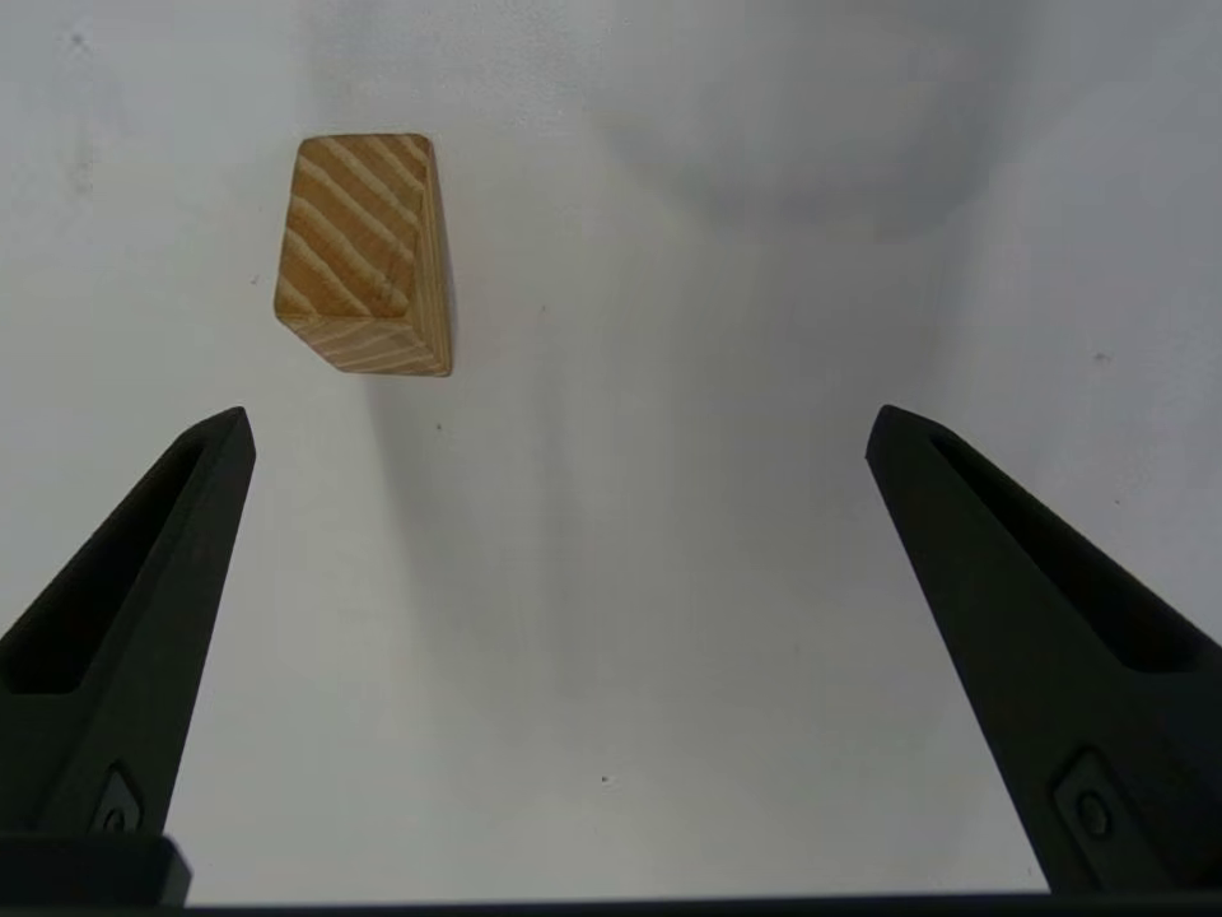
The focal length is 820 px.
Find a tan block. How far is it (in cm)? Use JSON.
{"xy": [362, 301], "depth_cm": 13.9}
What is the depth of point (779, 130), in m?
0.132
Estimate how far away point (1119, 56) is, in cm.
11.9
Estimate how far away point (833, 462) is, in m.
0.164
